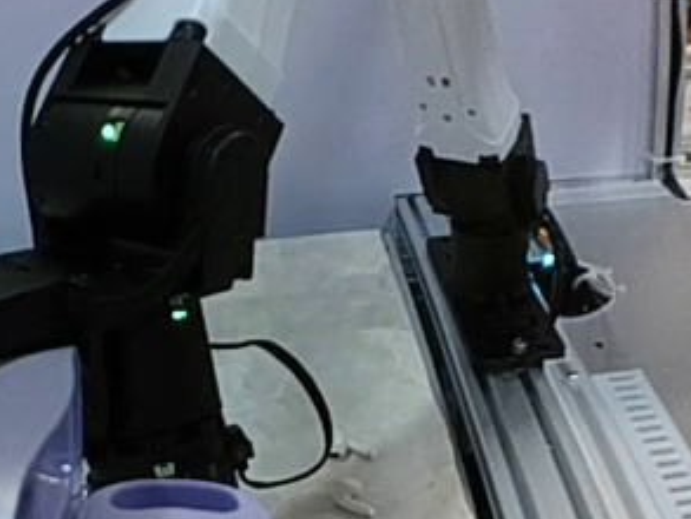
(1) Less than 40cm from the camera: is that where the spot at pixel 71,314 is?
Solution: Yes.
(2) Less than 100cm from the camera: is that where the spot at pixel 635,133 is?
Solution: Yes.
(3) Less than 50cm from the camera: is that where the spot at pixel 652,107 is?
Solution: No.
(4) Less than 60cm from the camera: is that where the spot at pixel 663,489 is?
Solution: Yes.
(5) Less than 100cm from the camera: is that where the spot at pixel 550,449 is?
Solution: Yes.
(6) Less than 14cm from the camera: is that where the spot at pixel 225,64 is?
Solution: No.
